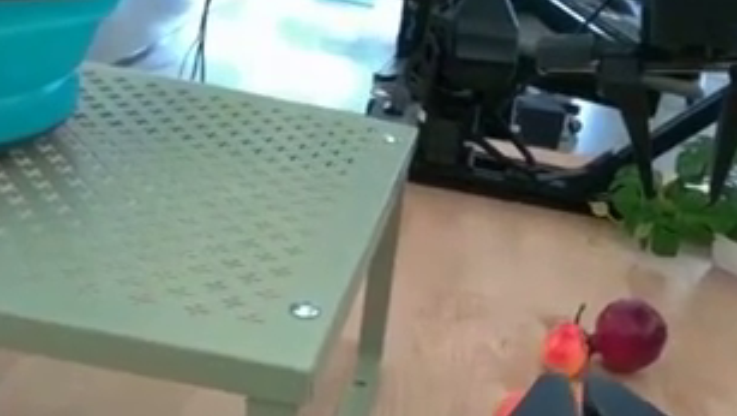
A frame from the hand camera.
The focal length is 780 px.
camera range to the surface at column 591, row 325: 54.8 centimetres.
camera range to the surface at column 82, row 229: 26.9 centimetres.
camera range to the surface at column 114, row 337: 21.9 centimetres.
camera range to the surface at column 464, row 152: 75.9 centimetres.
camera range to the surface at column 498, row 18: 70.5 centimetres.
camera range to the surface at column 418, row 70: 74.1 centimetres.
